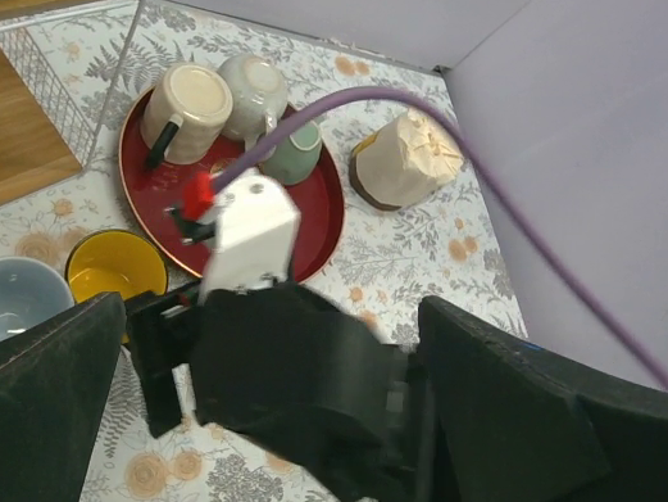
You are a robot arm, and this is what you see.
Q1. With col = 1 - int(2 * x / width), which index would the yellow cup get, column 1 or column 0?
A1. Column 1

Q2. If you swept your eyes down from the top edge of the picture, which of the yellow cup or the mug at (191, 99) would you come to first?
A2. The mug

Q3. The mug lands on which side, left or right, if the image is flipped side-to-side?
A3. Right

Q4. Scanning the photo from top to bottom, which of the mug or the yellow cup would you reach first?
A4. The mug

